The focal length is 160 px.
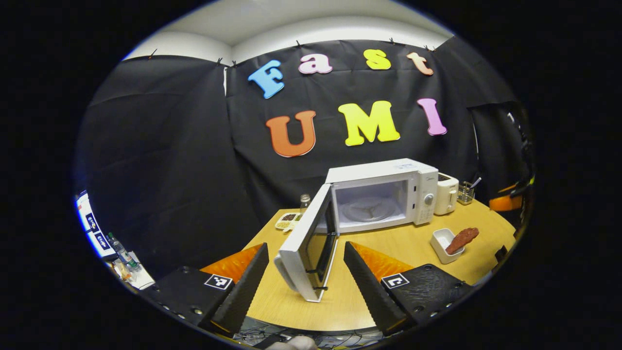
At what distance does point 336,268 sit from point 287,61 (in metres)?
1.278

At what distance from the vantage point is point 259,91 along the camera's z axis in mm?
838

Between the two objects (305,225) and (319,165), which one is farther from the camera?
(319,165)

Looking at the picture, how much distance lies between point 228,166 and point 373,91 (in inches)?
40.37

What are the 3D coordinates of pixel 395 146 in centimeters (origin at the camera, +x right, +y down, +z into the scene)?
(50.3, -20.4, 79.3)

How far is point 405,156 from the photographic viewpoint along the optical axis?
0.783 metres

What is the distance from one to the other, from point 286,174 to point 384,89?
2.847 ft

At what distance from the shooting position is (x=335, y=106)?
814 millimetres

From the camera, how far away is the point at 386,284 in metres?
0.062

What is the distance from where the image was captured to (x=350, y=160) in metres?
0.853

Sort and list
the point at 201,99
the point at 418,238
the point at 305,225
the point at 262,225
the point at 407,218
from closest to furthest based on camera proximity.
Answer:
the point at 305,225 < the point at 418,238 < the point at 407,218 < the point at 201,99 < the point at 262,225

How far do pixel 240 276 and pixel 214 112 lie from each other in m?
1.016

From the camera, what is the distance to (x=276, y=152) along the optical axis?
2.934 ft

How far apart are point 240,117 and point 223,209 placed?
0.657 meters

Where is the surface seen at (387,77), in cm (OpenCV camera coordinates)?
(49.8, -72.9, 70.9)

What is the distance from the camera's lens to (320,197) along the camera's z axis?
0.389 metres

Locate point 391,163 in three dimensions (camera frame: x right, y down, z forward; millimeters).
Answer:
(353, -67, 599)

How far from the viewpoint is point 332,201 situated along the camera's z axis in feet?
1.639

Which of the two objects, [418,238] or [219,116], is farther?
[219,116]

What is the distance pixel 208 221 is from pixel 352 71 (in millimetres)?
1344

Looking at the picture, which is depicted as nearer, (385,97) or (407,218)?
(407,218)

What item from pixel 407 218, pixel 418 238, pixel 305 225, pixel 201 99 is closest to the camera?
pixel 305 225

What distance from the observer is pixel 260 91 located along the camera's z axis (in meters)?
0.838
